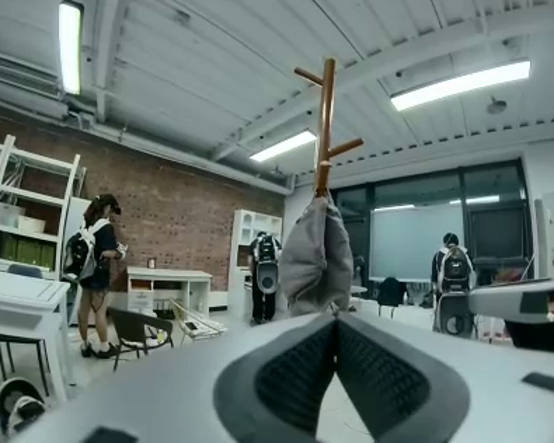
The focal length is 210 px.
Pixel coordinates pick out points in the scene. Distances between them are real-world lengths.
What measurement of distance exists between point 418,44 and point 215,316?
4.11 meters

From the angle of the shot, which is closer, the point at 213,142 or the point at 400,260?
the point at 400,260

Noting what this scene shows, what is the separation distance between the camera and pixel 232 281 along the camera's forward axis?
365.8 cm

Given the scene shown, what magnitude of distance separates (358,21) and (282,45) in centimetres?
64.9

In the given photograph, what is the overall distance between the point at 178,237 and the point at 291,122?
240.8 centimetres

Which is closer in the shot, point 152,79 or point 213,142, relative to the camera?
point 152,79

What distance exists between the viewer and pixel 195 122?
9.166 ft

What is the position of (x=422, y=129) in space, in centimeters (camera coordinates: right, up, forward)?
(186.4, 123.5, 218.8)

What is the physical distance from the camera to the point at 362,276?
3.32 meters

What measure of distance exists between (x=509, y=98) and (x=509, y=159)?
1083 millimetres

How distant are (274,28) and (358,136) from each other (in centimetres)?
181.9

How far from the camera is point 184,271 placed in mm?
3332

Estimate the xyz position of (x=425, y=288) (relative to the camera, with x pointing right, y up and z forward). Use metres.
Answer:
(2.153, -1.043, 2.561)

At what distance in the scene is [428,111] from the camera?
183.6 centimetres

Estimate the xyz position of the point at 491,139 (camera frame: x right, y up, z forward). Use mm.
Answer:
(2769, 1112, 1757)

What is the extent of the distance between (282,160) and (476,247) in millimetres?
3507

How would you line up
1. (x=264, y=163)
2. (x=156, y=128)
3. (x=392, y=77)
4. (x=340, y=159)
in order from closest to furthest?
(x=392, y=77) < (x=156, y=128) < (x=340, y=159) < (x=264, y=163)

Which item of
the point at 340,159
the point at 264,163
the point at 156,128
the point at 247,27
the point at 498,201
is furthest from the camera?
the point at 264,163

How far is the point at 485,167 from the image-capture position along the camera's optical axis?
6.856 feet

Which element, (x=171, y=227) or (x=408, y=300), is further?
(x=171, y=227)

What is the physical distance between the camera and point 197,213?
138.66 inches

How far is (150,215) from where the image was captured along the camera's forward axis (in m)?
3.12

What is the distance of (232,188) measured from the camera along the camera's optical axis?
390.0cm
